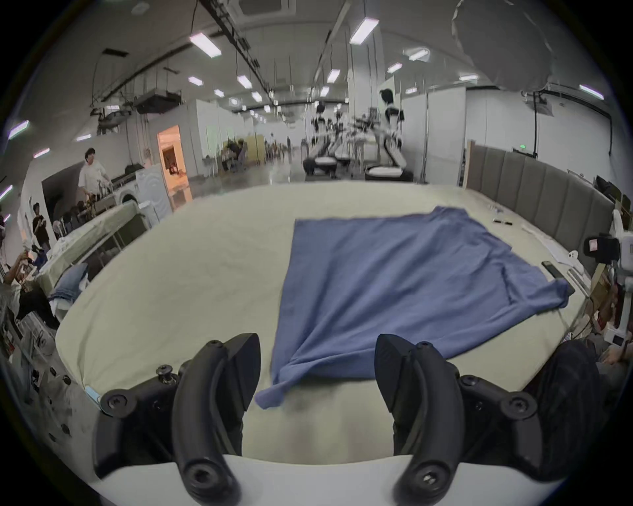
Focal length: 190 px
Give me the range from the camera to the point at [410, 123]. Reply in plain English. The estimated depth of the point at [410, 123] from the camera is 2.97 metres.
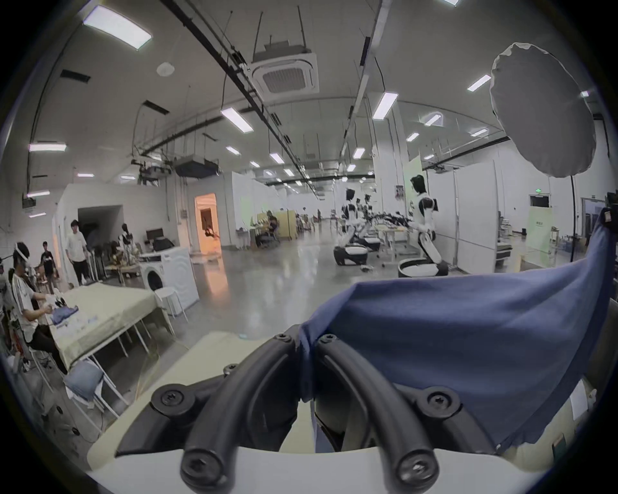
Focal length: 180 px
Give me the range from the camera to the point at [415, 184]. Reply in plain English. The estimated depth of the point at [415, 184] from the camera is 2.09 metres.
